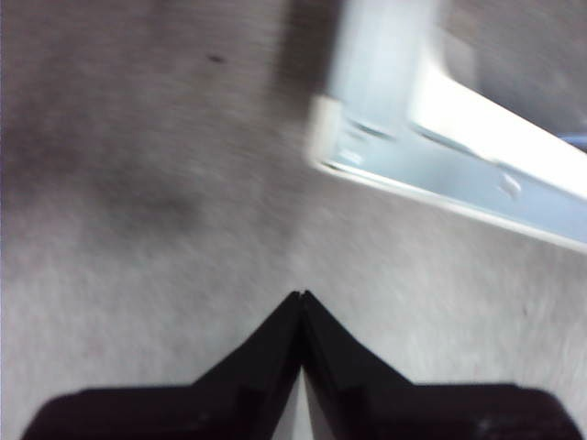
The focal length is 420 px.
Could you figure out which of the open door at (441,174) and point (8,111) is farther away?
The farther one is the open door at (441,174).
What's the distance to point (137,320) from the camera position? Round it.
That's 6 inches.
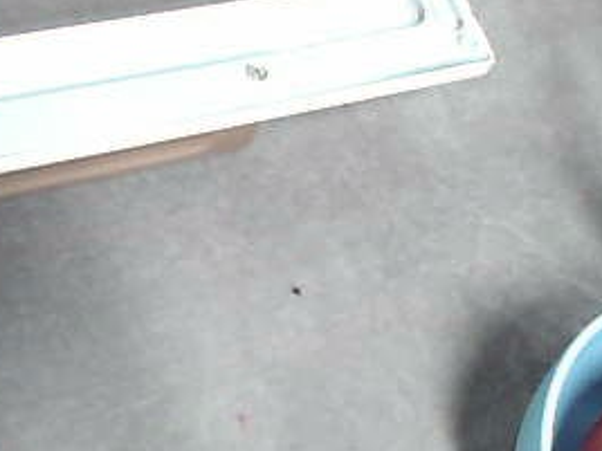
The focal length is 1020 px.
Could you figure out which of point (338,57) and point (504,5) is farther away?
The farther one is point (504,5).
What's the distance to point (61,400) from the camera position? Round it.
That's 12 inches.
